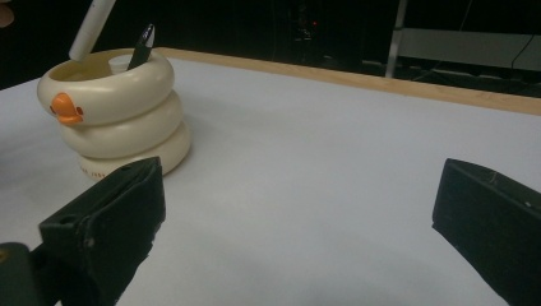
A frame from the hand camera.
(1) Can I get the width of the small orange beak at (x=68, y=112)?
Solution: approximately 2.0 centimeters
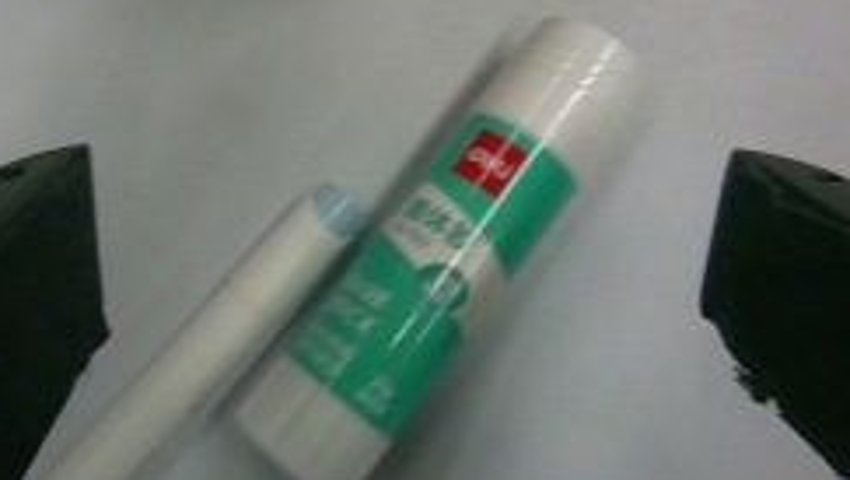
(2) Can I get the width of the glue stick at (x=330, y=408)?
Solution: approximately 2.6 centimeters
